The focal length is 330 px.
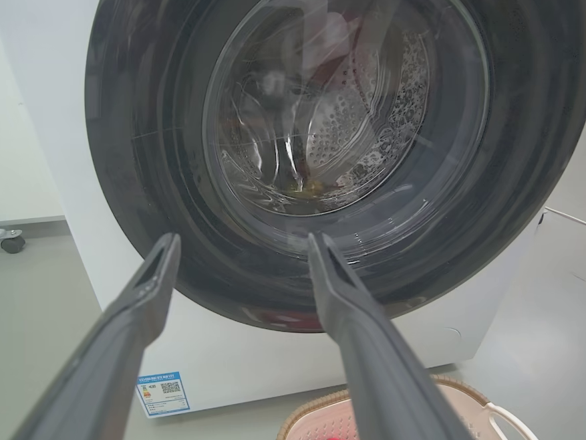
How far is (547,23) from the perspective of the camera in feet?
0.998

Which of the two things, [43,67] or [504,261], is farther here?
[504,261]

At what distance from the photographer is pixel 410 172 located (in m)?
0.409

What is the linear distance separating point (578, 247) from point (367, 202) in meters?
0.936

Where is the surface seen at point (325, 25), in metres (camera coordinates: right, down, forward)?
(0.027, -0.164, 0.284)

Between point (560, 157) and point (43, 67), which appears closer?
point (43, 67)

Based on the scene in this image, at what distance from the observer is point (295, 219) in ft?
1.276

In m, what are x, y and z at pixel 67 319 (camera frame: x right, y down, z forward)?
(-0.493, 0.220, 0.642)

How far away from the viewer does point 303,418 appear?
41.6cm

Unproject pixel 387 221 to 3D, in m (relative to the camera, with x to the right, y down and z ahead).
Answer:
(0.114, 0.002, 0.419)

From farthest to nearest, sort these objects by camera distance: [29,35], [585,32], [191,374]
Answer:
[191,374]
[585,32]
[29,35]

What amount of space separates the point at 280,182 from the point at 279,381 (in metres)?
0.324

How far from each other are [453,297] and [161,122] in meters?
0.463

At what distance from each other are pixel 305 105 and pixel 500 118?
7.68 inches

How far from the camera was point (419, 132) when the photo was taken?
15.09 inches

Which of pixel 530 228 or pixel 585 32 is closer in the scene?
pixel 585 32

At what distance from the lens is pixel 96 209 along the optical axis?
11.70 inches

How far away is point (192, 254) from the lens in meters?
0.317

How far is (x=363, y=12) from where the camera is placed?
28.8cm

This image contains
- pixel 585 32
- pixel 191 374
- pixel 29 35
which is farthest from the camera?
pixel 191 374

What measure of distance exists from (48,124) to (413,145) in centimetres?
37.1

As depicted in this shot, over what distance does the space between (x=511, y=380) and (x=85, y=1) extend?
822mm

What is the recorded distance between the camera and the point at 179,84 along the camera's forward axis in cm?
24.8
